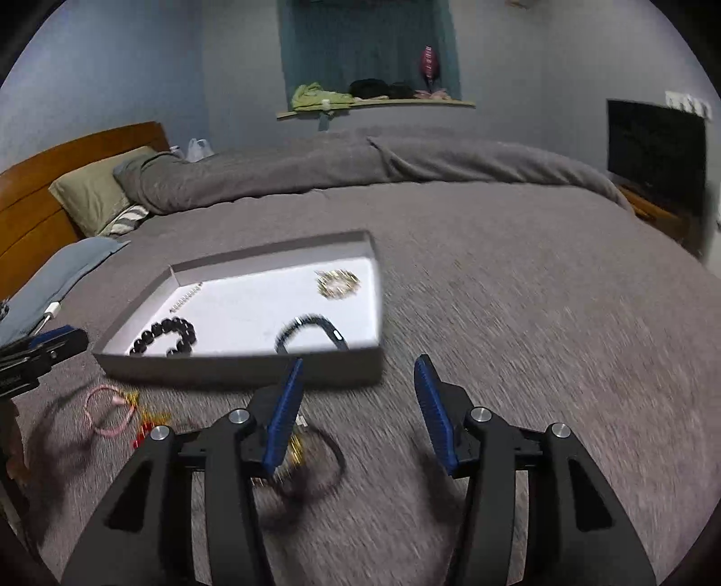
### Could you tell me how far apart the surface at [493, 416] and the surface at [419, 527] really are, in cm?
Roughly 7 centimeters

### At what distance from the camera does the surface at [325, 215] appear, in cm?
Roughly 51 centimeters

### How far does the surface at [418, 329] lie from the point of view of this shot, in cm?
Roughly 21 centimeters

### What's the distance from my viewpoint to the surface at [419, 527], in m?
Roughly 0.09 meters

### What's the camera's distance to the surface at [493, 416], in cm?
Roughly 7 centimeters

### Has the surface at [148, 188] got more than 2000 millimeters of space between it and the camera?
Nope

